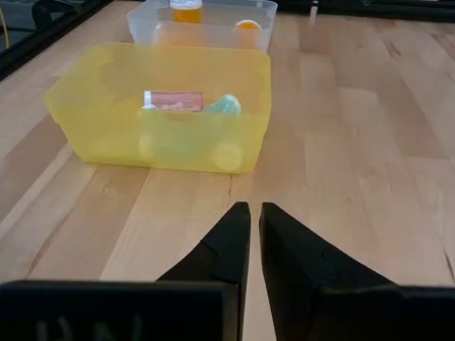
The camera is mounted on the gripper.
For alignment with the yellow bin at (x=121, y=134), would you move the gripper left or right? left
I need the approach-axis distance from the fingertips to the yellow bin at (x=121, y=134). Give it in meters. 0.173 m
